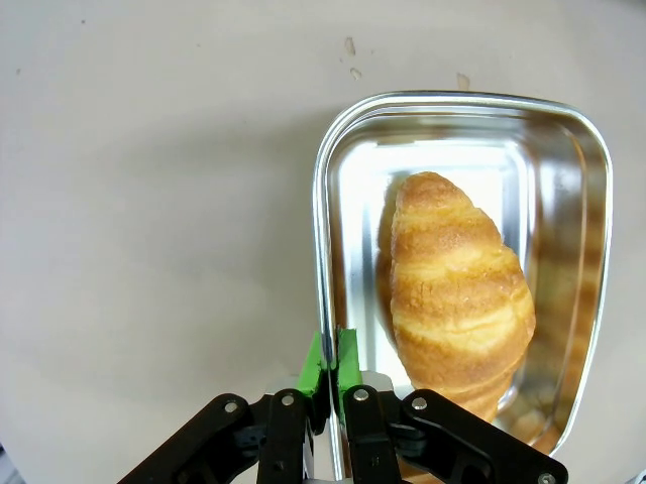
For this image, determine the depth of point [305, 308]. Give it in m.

about 0.182 m

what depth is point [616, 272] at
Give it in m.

about 0.195 m

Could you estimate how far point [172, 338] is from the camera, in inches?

about 7.1 in

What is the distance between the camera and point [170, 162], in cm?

about 16.3 cm

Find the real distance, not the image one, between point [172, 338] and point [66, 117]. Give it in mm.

about 134 mm

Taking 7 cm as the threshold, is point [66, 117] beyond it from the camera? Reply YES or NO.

YES

